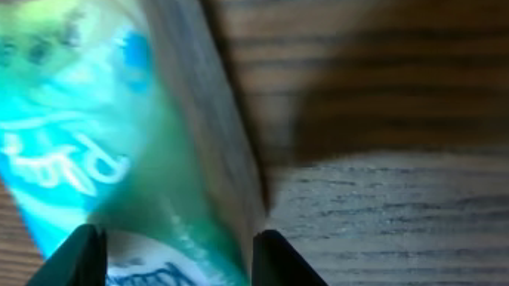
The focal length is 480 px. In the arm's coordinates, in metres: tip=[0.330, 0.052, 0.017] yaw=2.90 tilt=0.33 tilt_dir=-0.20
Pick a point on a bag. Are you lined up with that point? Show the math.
Bag: at (77, 61)
Spot straight below the gripper: (188, 253)
Offset right in the image ≈ -0.021 m
Offset up in the image ≈ 0.038 m
Image right, in the arm's axes = (cos(yaw), sin(yaw)) = (cos(2.90), sin(2.90)) = (-0.971, 0.239)
Image up, in the arm's axes = (-sin(yaw), cos(yaw)) = (-0.239, -0.971)
Move = offset right · image right + offset up · image up = -0.021 · (-0.971, 0.239) + 0.038 · (-0.239, -0.971) = (0.011, -0.042) m
New position = tip + move = (0.330, 0.052) + (0.011, -0.042) = (0.341, 0.010) m
Distance to move = √(0.011² + (-0.042)²) = 0.043 m
Lined up (within 0.02 m)? 0.043 ≥ 0.02, so no
